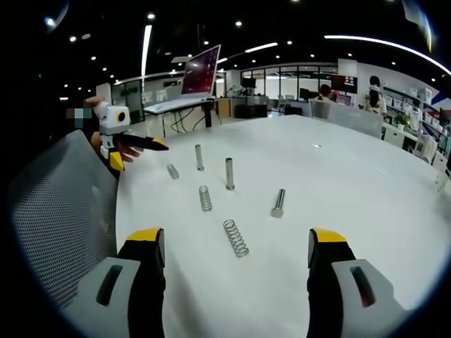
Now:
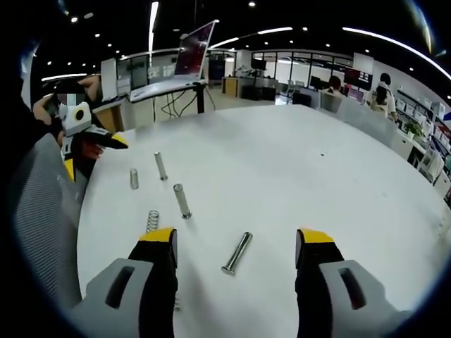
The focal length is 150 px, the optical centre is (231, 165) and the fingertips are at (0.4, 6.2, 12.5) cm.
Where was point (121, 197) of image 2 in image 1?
[164, 186]
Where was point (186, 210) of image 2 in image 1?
[231, 182]
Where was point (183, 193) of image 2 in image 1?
[231, 166]
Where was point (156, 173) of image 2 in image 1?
[192, 166]
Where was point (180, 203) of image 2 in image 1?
[227, 176]
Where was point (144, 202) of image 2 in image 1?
[187, 187]
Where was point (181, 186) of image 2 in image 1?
[231, 160]
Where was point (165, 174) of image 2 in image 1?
[202, 165]
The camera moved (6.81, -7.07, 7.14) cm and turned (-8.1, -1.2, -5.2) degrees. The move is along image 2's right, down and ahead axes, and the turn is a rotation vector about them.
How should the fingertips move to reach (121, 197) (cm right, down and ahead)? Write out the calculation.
In image 1: (164, 186)
Lens distortion: too large to triangulate
Depth ≈ 22.1 cm
Right of the camera ≈ -20.8 cm
Down from the camera ≈ 6.0 cm
From the fingertips = (right, down, depth) − fingertips = (-20.8, 6.0, 22.1) − (0.4, 6.2, 12.5) = (-21.2, -0.2, 9.6) cm
If I closed now, would that point be between the fingertips? no
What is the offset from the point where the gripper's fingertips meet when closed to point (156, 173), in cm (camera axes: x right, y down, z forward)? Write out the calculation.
In image 1: (192, 166)
Lens distortion: too large to triangulate
Depth ≈ 28.5 cm
Right of the camera ≈ -15.8 cm
Down from the camera ≈ 1.7 cm
From the fingertips = (right, down, depth) − fingertips = (-15.8, 1.7, 28.5) − (0.4, 6.2, 12.5) = (-16.2, -4.5, 16.0) cm
If I closed now, would that point be between the fingertips? no
